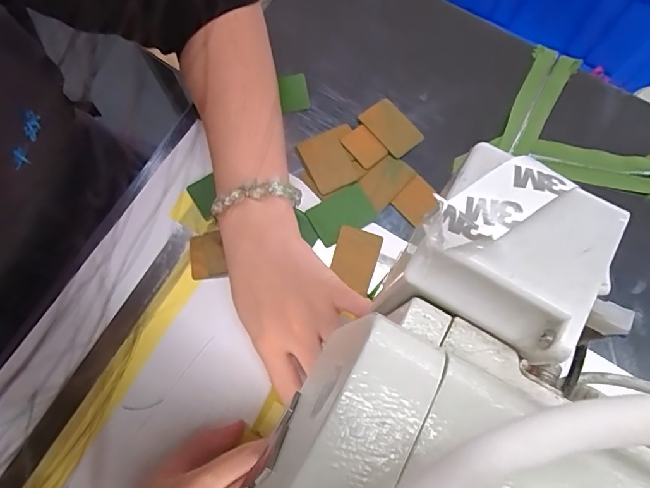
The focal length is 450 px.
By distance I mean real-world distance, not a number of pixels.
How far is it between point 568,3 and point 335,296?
764 mm

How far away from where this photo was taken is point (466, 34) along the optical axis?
42.2 centimetres

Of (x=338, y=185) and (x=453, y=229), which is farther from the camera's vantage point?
(x=338, y=185)

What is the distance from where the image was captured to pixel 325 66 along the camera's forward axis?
0.417 m

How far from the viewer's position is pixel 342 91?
0.408 m

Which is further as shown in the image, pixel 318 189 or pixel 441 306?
pixel 318 189

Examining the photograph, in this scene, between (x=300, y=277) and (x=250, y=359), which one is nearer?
(x=300, y=277)

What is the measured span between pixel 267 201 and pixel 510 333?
0.724ft

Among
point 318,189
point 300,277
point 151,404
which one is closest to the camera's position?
point 300,277

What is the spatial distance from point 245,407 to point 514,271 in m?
0.270

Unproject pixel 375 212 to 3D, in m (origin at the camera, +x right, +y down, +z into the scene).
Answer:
(0.042, -0.026, 0.376)

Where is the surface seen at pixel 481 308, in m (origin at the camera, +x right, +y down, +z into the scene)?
(0.040, 0.017, 0.116)

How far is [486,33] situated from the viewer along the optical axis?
418mm

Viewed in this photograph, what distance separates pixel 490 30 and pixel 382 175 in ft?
0.593

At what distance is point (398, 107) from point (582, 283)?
0.323 m

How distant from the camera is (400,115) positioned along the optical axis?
15.63 inches

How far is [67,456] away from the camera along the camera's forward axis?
331mm

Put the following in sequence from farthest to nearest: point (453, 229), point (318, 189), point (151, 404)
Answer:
point (318, 189) → point (151, 404) → point (453, 229)

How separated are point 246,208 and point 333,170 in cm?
10.2

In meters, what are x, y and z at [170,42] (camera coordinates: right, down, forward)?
(-0.125, -0.164, 0.372)

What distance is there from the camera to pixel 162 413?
1.102 feet

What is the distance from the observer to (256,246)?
311 millimetres

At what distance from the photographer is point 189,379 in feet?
1.131
